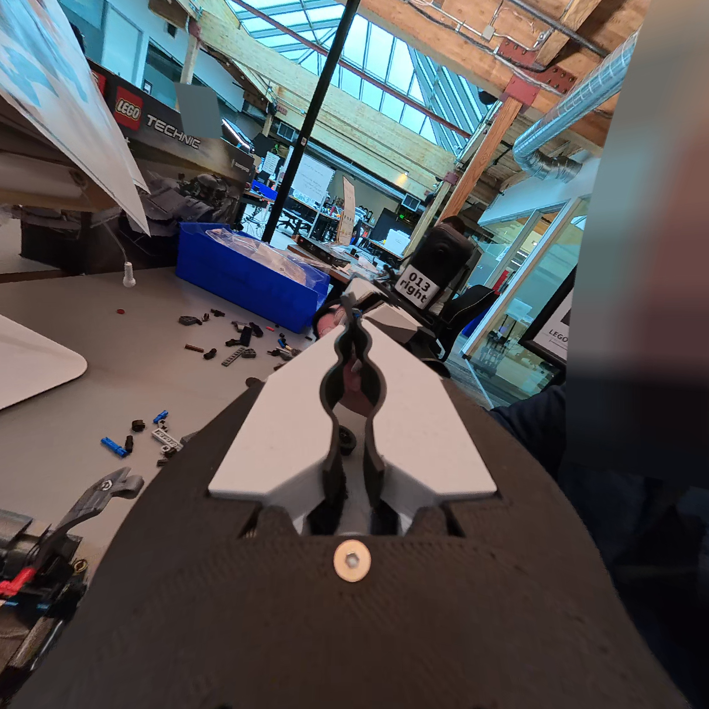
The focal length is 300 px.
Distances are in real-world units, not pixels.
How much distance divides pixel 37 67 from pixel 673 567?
0.615m

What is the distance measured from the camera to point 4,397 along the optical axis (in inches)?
9.48

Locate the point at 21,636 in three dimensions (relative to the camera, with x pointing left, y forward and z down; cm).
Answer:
(14.0, 12.5, 11.8)

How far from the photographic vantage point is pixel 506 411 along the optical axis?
18.33 inches

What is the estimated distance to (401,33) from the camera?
11.037ft

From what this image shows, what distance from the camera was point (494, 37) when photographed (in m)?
3.209

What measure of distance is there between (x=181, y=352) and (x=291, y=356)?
0.170 m

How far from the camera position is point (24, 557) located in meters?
0.149

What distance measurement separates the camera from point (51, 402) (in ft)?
0.850

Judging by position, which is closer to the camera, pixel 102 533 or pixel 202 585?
pixel 202 585

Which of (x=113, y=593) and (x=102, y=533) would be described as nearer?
(x=113, y=593)

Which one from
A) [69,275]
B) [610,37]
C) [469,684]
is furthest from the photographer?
[610,37]

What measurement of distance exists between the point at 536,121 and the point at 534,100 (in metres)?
0.324

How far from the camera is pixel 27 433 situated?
229 millimetres

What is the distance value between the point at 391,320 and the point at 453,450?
0.126 m

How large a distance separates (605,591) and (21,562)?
239 millimetres

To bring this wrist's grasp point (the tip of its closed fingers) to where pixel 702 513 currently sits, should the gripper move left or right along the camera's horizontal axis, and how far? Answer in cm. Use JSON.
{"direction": "right", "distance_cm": 29.4}

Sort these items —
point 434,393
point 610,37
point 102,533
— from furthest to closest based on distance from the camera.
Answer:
point 610,37 → point 102,533 → point 434,393

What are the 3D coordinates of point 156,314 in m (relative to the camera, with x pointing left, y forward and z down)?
(0.297, 0.444, -0.060)

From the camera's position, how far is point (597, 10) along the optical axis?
8.533 feet

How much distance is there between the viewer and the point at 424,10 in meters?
3.170

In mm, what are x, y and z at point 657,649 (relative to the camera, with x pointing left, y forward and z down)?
(-245, 240, 238)

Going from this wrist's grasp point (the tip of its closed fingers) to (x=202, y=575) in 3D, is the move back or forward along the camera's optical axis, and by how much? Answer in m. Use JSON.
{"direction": "back", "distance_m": 0.104}

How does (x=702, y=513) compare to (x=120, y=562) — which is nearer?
(x=120, y=562)

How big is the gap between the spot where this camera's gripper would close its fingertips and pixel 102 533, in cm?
22.3

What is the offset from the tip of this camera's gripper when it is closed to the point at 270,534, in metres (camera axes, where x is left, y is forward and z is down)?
(0.016, -0.096, 0.049)

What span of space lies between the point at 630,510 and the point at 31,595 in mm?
444
